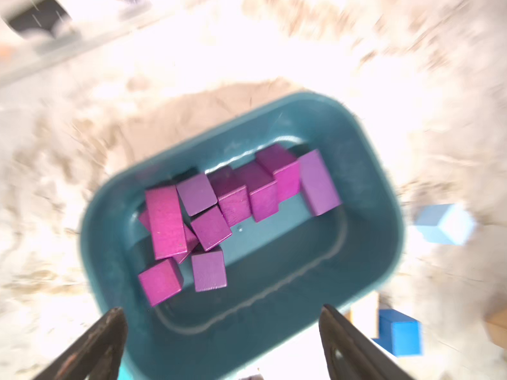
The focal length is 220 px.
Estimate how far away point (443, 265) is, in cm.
24.5
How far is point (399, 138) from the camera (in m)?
0.254
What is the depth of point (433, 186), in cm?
25.3
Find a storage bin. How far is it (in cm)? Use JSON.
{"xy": [285, 271], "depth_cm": 22.6}
